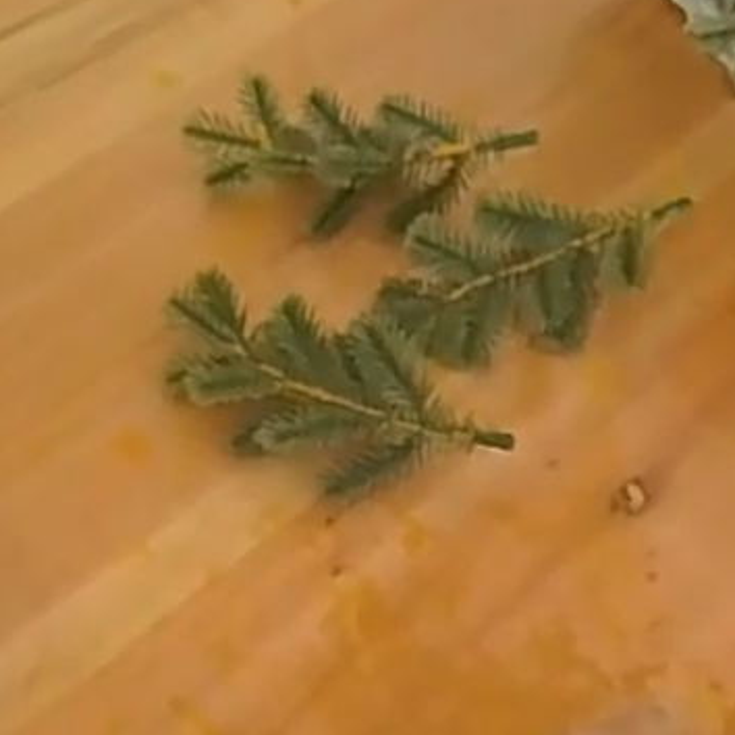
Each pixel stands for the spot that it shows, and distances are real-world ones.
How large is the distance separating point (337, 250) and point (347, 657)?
12.5cm

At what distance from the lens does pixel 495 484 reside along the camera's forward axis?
1.085 ft

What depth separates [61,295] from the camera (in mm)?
378

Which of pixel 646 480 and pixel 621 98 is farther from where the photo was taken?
pixel 621 98

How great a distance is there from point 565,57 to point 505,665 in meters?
0.21

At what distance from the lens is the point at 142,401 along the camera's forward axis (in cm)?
35.3

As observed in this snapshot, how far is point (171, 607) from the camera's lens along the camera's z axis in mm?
315

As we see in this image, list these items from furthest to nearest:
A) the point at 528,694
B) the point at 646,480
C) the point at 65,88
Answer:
the point at 65,88 → the point at 646,480 → the point at 528,694

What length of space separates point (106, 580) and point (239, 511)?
3.6cm

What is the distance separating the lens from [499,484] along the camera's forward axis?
331 millimetres

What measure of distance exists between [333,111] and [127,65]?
8.0 centimetres

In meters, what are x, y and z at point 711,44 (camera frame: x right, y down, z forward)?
(0.103, -0.097, 0.419)

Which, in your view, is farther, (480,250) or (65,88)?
(65,88)

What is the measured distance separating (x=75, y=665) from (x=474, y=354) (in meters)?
0.12

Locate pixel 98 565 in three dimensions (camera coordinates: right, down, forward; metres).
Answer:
(-0.064, 0.047, 0.325)

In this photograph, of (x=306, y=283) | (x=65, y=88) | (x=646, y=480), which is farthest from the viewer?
(x=65, y=88)

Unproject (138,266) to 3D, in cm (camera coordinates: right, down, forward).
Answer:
(-6.4, -2.8, 38.2)

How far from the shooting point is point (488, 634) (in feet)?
1.01

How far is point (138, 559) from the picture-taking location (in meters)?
0.33

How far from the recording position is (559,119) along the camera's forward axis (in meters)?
0.42

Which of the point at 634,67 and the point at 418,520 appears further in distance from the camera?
the point at 634,67

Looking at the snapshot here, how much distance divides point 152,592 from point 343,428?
0.06 meters

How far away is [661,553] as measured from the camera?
0.32 meters
